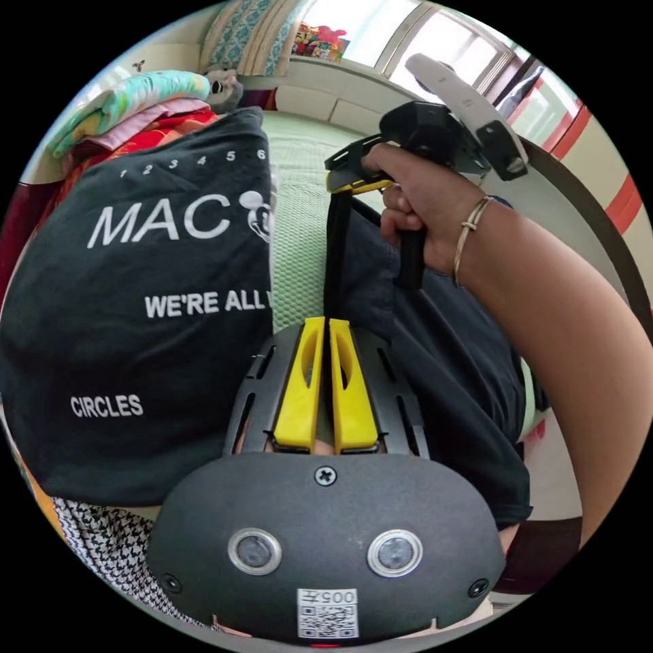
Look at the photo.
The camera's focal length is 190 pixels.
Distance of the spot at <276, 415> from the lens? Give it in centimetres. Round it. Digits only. 7
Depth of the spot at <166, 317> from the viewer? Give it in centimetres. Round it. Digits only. 8
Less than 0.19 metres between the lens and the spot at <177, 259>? yep
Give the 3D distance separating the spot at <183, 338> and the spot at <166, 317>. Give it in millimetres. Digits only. 16
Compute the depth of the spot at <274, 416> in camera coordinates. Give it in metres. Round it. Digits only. 0.07
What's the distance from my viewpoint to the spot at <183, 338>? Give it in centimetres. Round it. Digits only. 9
